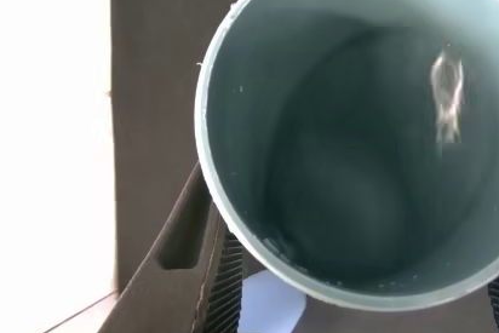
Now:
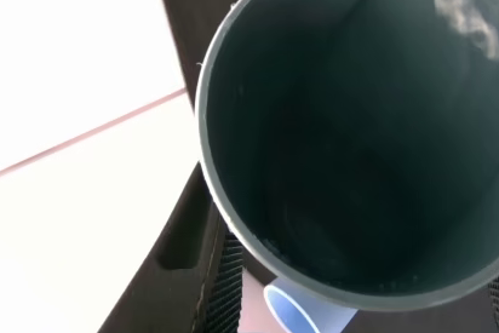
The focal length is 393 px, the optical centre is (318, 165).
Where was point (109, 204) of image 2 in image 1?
out of view
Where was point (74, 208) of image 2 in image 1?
out of view
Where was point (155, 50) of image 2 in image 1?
[87, 43]
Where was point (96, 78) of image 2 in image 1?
[7, 55]
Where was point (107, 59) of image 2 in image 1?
[27, 38]
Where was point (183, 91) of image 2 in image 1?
[106, 94]
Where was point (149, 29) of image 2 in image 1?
[86, 19]
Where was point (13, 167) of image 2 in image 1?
out of view
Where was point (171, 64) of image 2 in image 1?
[100, 62]
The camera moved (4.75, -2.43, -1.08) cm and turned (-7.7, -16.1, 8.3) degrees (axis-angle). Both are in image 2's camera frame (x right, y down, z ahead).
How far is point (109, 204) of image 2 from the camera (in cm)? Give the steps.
Same point in image 1: out of view, so can't triangulate
Depth by eye ≈ 52.6 cm
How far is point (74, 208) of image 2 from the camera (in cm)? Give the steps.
Same point in image 1: out of view, so can't triangulate
Depth by eye ≈ 49.6 cm
